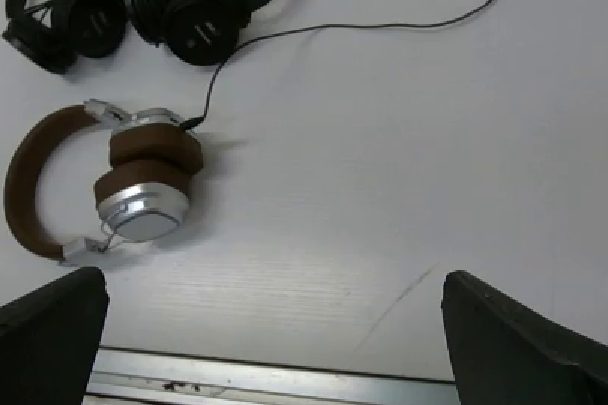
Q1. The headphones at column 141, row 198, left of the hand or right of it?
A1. Left

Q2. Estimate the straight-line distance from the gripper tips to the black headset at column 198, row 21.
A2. 42.6 cm

